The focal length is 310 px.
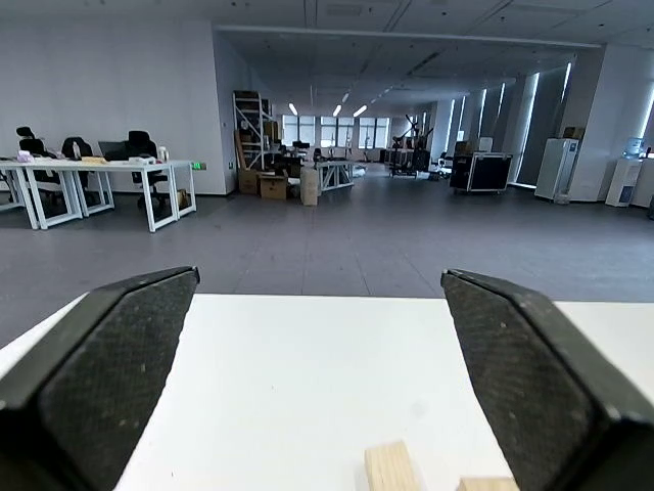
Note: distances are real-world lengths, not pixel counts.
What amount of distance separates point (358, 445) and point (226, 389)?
15.4cm

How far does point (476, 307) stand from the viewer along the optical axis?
7.7 centimetres

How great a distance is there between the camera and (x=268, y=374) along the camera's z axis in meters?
0.37

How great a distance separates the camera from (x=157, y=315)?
0.08 m

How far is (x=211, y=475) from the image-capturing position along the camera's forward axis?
10.05 inches

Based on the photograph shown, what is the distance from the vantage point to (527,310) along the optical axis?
0.06 meters

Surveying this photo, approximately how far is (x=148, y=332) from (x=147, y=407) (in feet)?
0.06

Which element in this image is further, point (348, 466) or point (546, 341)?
point (348, 466)

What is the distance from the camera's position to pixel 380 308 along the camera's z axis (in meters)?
0.51

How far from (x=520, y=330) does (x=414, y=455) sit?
0.887 feet

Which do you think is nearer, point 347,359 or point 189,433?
point 189,433

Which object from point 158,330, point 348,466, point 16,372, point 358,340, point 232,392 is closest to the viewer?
point 16,372

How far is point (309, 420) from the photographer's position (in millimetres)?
308

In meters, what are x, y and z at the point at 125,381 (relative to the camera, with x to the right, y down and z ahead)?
(-0.042, 0.025, 0.064)

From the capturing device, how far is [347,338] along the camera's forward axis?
0.44 metres

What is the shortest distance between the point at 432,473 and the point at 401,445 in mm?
37

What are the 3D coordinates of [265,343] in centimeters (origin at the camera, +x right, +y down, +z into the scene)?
(-8.3, 11.2, 42.2)
